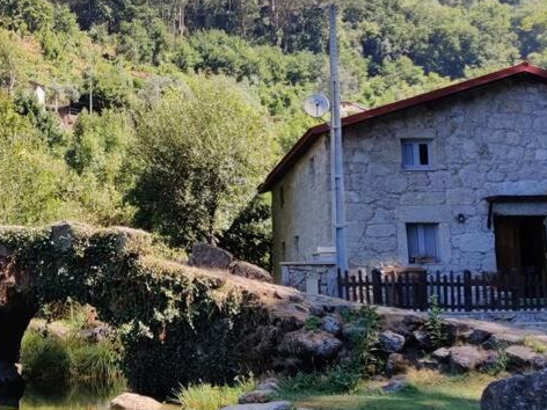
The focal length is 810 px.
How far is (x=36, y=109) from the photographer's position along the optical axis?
4936 centimetres

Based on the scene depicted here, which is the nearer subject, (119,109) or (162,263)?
(162,263)

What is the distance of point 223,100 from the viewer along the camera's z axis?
30.1 metres

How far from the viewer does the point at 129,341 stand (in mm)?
13580

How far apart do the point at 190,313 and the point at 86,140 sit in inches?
1388

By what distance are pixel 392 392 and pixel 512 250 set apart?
38.1ft

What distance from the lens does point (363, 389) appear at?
10886 millimetres

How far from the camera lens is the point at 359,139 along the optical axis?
19556mm

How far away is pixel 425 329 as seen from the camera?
12.1m

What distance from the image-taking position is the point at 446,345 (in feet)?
39.1

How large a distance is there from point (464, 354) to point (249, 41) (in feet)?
223

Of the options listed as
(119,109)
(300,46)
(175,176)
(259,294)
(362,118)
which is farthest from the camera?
(300,46)

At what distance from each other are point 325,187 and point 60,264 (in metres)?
8.18

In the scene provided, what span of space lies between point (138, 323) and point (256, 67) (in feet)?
188

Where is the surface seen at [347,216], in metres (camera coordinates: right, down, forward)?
(1.67, 0.23, 19.34)

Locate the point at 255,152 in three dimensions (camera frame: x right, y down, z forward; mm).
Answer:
(-666, -1910, 29396)

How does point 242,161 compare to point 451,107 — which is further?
point 242,161

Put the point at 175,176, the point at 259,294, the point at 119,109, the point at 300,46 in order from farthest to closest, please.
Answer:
the point at 300,46
the point at 119,109
the point at 175,176
the point at 259,294

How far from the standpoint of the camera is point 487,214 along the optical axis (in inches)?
781

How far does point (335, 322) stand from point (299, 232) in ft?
38.0

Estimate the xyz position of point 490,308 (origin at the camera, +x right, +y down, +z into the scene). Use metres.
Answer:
(4.08, 1.94, 16.33)

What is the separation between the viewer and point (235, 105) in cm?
3060

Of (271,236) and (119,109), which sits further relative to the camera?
(119,109)
